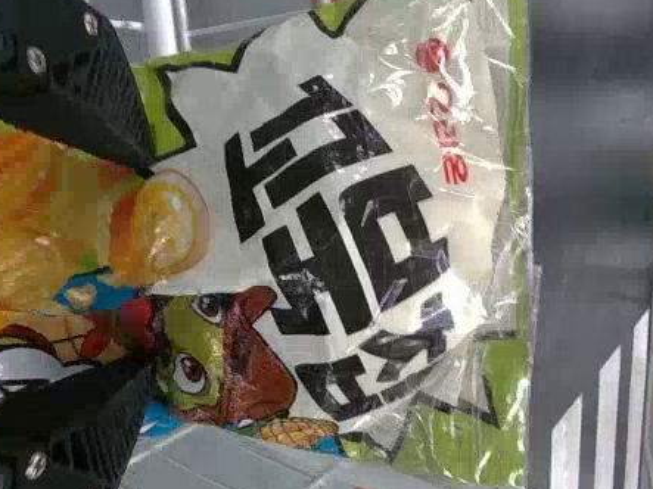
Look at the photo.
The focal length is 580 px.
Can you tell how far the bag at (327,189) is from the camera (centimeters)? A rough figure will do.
16 cm.

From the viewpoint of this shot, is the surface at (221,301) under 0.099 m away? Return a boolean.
False

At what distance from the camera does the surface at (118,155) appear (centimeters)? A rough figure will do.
16 cm.

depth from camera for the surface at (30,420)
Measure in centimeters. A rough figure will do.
13 cm.

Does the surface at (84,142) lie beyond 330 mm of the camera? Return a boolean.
False

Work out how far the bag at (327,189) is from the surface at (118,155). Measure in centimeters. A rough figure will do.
6 cm.

